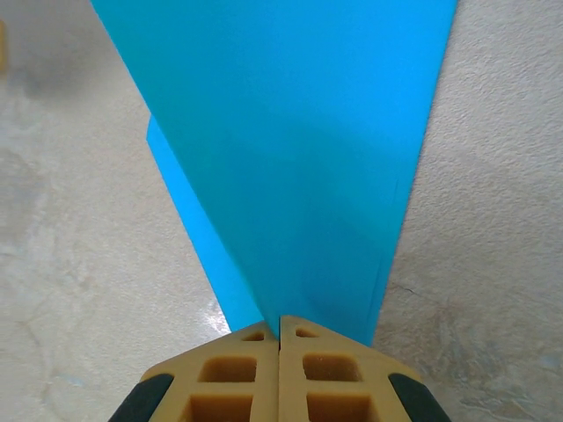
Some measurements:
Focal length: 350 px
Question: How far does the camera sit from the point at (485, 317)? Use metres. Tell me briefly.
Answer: About 0.084 m.

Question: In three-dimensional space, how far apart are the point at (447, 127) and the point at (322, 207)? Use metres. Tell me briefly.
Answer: About 0.039 m.

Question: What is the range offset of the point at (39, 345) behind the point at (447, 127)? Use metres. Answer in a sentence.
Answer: That's about 0.065 m.

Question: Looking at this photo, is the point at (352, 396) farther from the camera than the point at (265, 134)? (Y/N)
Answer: N

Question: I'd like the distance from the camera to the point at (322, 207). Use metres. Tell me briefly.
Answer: About 0.098 m from the camera.

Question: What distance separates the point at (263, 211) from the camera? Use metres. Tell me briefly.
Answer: 0.108 m, roughly.

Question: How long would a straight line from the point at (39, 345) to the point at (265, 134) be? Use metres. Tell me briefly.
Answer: Somewhere around 0.142 m.

